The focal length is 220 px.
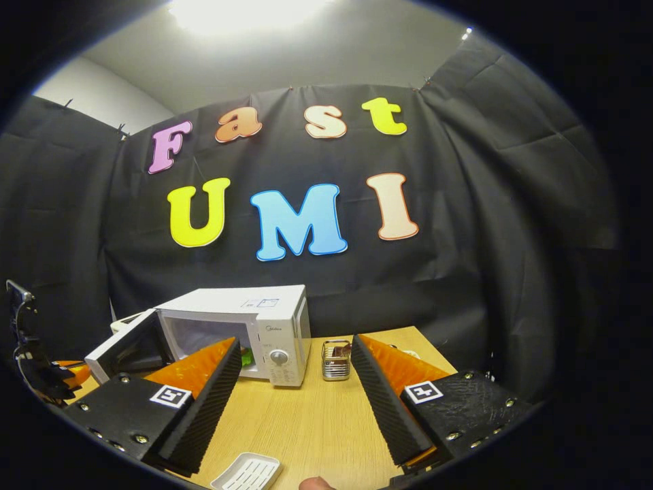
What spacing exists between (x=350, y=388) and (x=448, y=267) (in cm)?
62.8

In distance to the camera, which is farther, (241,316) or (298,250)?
(298,250)

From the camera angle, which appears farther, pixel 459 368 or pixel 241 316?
pixel 459 368

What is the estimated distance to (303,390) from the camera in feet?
1.355

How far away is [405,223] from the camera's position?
81.0 centimetres

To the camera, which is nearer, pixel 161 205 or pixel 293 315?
pixel 293 315

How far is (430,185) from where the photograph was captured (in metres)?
0.813

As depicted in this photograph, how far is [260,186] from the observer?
804 millimetres

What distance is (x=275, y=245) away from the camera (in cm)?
80.0

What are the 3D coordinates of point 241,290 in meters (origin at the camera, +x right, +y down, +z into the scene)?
(-0.273, 0.169, 0.648)

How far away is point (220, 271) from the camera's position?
2.572 feet

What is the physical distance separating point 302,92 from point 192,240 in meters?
0.963

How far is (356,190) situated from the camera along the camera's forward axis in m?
0.817

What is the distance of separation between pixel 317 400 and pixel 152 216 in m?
1.049

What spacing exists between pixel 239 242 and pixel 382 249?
0.552 m

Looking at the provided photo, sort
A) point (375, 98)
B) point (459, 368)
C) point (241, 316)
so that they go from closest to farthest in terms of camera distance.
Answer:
1. point (241, 316)
2. point (459, 368)
3. point (375, 98)

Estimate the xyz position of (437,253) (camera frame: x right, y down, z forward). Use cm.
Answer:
(44.4, 3.5, 79.2)

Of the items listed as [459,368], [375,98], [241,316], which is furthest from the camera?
[375,98]

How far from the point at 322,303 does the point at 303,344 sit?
0.285 metres

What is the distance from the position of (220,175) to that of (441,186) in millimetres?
933

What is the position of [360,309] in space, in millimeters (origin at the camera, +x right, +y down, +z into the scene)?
(133, 277, 788)

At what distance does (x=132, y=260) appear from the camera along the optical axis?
29.52 inches

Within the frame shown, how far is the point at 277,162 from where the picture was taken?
811 millimetres
